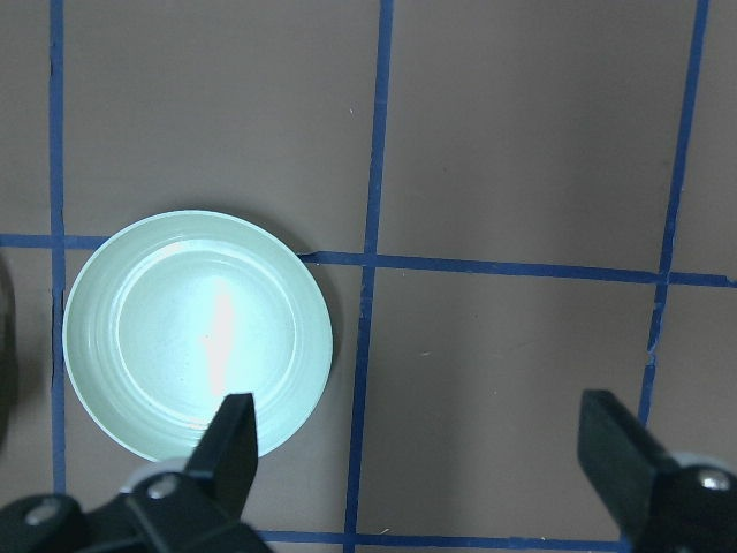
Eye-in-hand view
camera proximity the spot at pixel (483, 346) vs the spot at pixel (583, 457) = spot at pixel (583, 457)
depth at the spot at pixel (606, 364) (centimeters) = 44
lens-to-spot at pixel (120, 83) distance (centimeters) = 40
